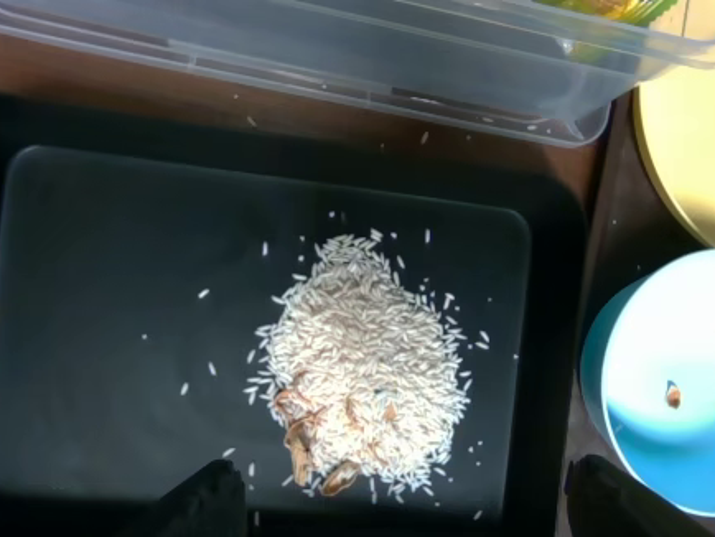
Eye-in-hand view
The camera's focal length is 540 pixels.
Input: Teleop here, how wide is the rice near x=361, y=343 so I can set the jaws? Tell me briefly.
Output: Around 11.1 centimetres across.
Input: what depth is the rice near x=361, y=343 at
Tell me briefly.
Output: Roughly 24.9 centimetres.
